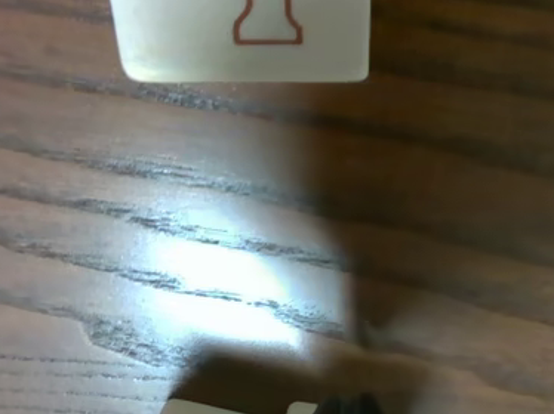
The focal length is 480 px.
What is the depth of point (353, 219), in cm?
9.8
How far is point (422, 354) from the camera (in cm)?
11.2
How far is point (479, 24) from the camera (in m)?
0.08
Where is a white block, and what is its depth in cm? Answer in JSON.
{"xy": [199, 36], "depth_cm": 5.6}
